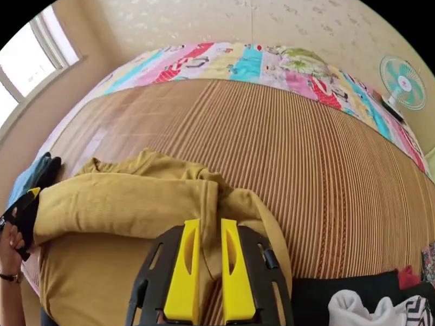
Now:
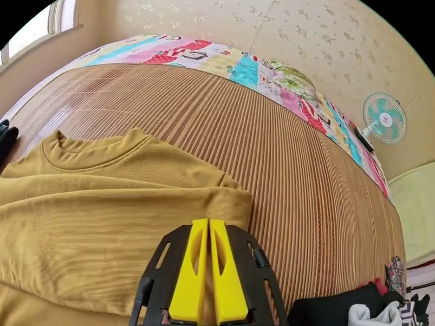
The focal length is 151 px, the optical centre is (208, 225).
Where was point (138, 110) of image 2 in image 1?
[150, 130]
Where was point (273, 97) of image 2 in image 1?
[277, 84]
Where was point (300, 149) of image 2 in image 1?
[304, 132]
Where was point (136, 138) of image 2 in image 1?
[146, 156]
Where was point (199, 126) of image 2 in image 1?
[198, 134]
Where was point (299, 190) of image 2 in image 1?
[299, 174]
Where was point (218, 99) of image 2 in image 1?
[217, 103]
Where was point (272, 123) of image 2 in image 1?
[273, 112]
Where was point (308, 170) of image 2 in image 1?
[313, 152]
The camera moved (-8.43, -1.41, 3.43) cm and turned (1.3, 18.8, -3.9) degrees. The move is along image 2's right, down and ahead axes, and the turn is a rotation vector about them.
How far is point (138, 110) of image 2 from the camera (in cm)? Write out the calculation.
Same point in image 1: (150, 130)
Lens distortion: too large to triangulate
Estimated depth ≈ 22.3 cm
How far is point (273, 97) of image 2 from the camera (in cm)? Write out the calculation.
Same point in image 1: (277, 84)
Lens distortion: too large to triangulate
Estimated depth ≈ 37.4 cm
